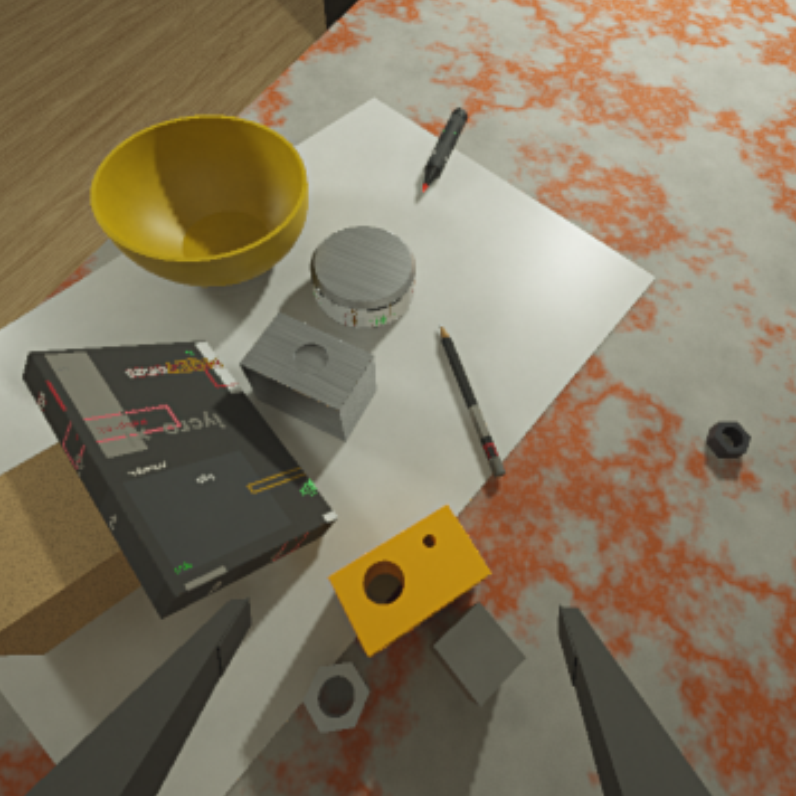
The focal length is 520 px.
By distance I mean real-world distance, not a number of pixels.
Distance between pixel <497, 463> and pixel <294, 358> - 16.0cm
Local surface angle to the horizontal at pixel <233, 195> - 38 deg
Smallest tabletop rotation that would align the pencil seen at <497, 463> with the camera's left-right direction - 73 deg
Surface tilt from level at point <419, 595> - 0 deg
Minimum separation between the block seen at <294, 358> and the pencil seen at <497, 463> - 6.2cm
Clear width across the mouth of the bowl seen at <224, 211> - 14.9cm
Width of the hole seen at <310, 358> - 2.4cm
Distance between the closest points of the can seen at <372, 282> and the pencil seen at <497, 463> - 3.0cm
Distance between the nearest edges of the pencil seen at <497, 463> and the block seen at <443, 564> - 5.1cm
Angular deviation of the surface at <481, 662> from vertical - 90 deg
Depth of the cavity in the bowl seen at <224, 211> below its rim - 6.5cm
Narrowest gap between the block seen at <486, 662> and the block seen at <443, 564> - 0.8cm
